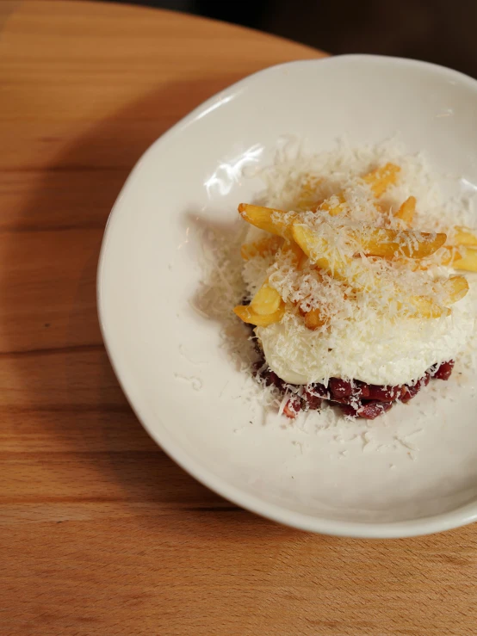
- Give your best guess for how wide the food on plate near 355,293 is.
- 0.124 m
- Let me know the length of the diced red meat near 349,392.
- 0.097 m
